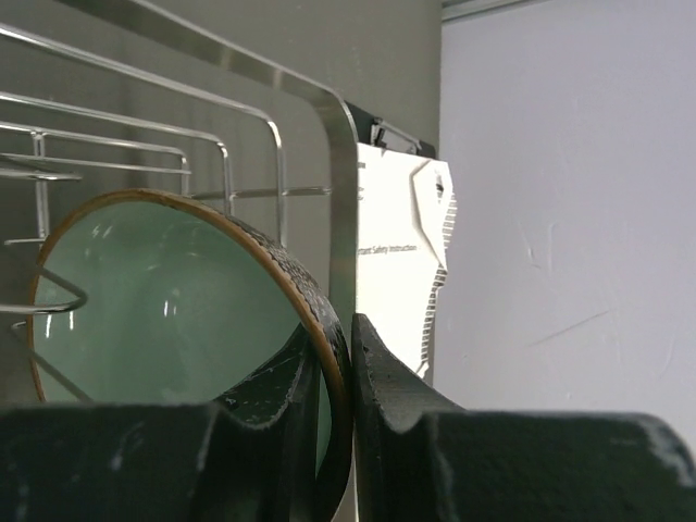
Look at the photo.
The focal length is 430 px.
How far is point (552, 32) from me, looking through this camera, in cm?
51.3 centimetres

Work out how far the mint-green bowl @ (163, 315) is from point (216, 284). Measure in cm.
2.9 centimetres

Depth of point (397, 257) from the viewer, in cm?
44.4 centimetres

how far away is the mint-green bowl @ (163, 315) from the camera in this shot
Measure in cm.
16.8 centimetres

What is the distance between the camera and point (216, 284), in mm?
158 millimetres

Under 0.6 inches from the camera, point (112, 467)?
no

